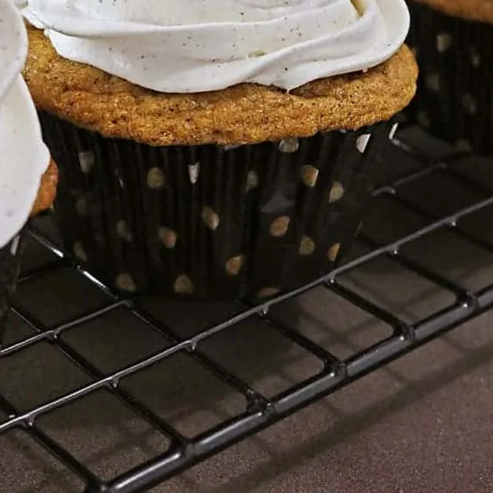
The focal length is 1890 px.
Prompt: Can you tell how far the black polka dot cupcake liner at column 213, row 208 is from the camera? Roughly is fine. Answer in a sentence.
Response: The camera's distance to the black polka dot cupcake liner at column 213, row 208 comes out to 35 cm.

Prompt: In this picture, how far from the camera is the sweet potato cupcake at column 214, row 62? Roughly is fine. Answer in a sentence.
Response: By my estimate, the sweet potato cupcake at column 214, row 62 is 34 cm from the camera.

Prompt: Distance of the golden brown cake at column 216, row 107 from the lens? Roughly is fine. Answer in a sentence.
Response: Relative to the camera, the golden brown cake at column 216, row 107 sits at a depth of 34 cm.

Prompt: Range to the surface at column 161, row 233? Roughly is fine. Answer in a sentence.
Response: Seen from the camera, the surface at column 161, row 233 lies at a depth of 36 cm.

